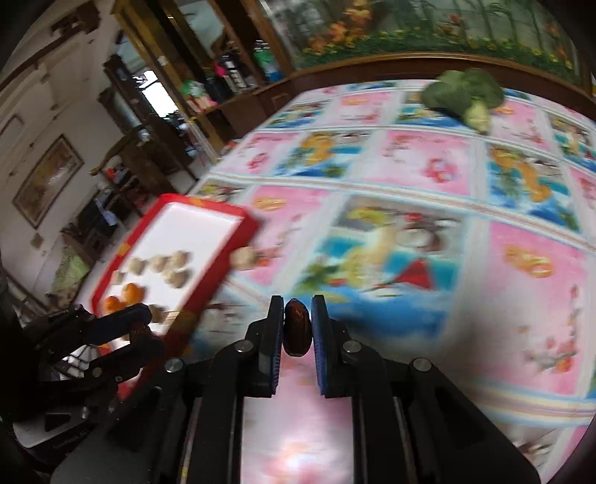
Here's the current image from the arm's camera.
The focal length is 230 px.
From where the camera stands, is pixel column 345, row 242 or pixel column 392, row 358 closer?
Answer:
It's pixel column 392, row 358.
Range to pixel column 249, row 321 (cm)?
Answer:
That's 18.8 centimetres.
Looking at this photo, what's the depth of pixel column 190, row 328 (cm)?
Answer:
About 20.5 centimetres from the camera.
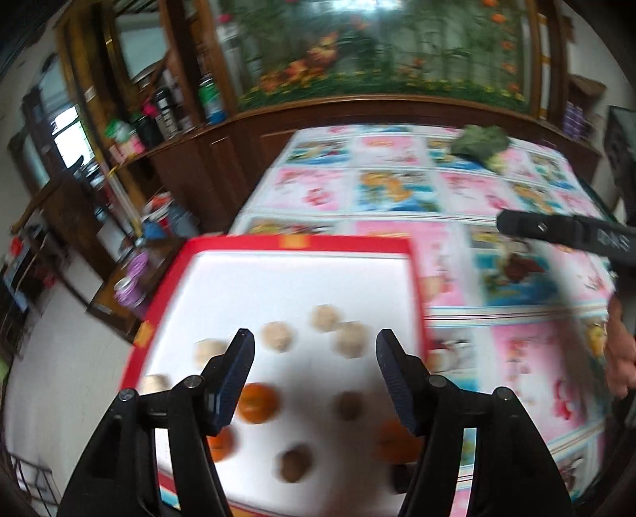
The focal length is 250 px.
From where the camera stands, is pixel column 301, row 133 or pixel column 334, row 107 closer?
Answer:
It's pixel column 301, row 133.
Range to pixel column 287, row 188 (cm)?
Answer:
That's 38.4 centimetres.
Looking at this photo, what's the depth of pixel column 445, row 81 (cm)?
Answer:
About 86.6 centimetres from the camera.
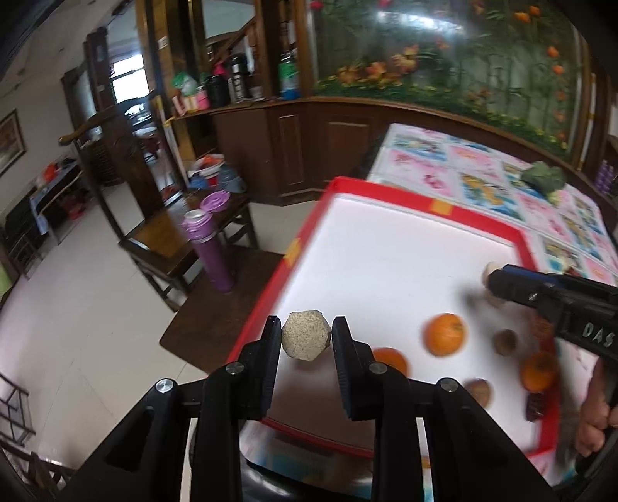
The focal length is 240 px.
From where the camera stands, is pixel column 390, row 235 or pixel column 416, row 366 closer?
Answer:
It's pixel column 416, row 366.
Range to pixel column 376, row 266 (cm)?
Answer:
That's 21.2 centimetres.
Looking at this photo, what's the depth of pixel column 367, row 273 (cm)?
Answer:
About 20.6 centimetres from the camera.
